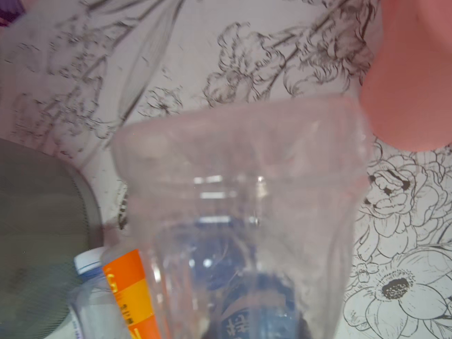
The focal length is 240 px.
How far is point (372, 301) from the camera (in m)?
0.211
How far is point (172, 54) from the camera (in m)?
0.275
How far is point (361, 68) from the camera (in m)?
0.228
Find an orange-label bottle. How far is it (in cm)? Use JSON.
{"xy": [125, 272], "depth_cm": 19.6}
